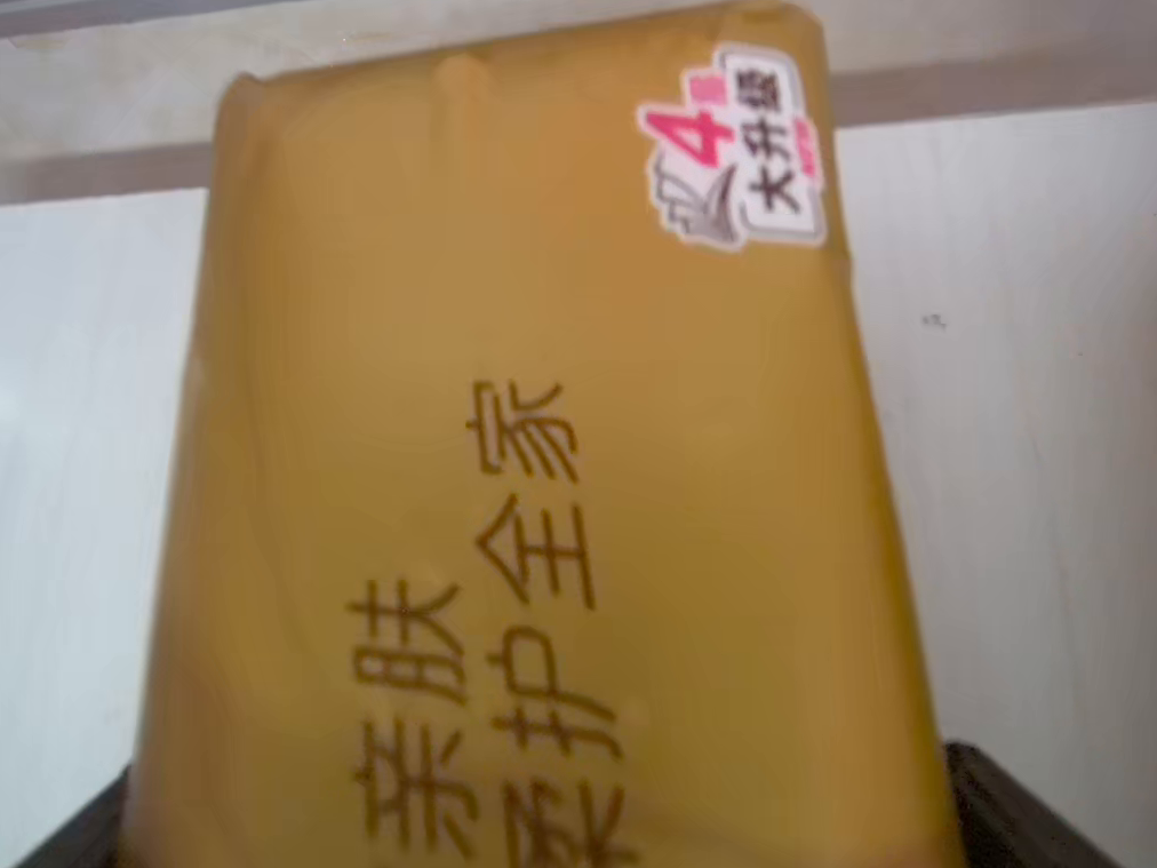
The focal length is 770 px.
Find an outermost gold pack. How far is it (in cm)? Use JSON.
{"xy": [542, 795], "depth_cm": 6.0}
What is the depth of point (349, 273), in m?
0.083
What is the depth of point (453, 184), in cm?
8.5
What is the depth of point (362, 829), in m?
0.061
